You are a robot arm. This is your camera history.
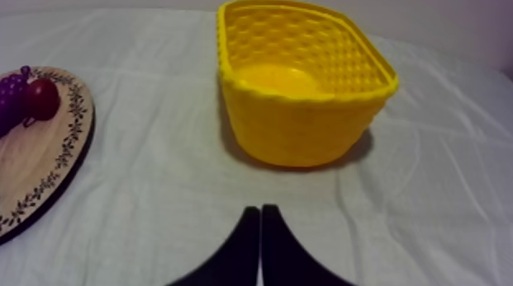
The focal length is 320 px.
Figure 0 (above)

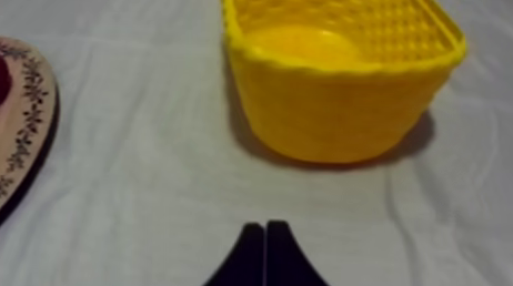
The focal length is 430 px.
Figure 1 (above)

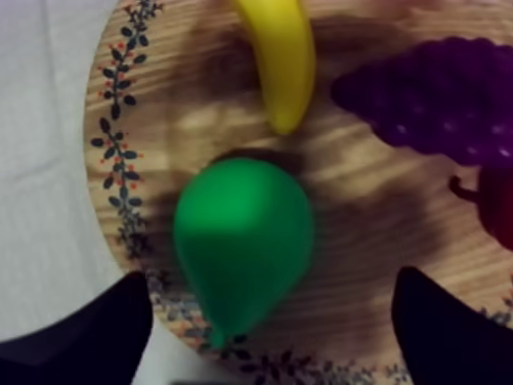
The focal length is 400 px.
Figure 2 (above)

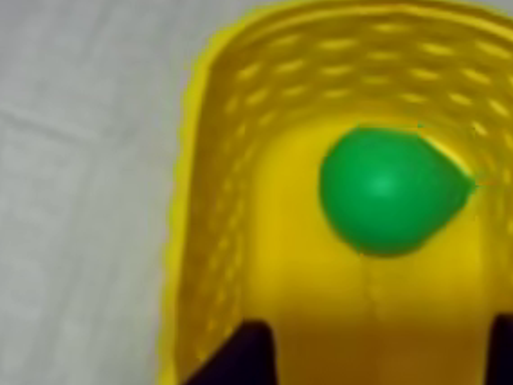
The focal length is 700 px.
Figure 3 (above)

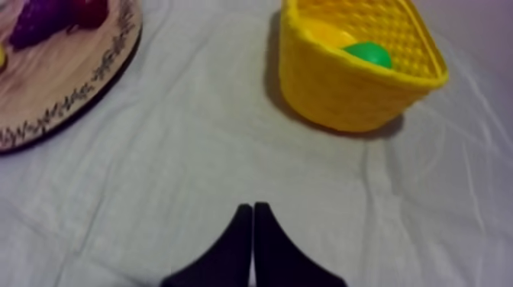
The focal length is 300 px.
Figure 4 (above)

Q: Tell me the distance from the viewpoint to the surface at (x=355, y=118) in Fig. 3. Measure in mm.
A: 367
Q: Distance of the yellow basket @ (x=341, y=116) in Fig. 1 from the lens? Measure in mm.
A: 280
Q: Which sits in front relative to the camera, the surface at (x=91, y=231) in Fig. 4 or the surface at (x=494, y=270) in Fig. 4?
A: surface at (x=91, y=231) in Fig. 4
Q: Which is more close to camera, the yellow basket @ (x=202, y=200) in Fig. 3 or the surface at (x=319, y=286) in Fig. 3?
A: yellow basket @ (x=202, y=200) in Fig. 3
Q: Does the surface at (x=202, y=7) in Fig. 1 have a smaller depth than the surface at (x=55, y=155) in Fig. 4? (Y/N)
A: N
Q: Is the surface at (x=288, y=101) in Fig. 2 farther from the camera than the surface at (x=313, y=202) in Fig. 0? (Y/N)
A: N
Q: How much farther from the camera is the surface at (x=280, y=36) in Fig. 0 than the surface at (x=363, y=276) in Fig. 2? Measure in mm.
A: 229
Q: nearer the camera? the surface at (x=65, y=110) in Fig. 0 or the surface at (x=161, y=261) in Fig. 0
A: surface at (x=161, y=261) in Fig. 0
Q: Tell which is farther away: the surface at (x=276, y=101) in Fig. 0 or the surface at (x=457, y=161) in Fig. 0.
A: surface at (x=457, y=161) in Fig. 0
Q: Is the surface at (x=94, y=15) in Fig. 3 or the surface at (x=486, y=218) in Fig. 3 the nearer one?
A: surface at (x=486, y=218) in Fig. 3
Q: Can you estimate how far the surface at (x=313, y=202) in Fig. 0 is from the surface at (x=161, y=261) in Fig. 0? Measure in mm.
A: 153
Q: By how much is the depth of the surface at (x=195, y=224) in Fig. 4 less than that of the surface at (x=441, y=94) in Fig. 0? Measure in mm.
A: 252
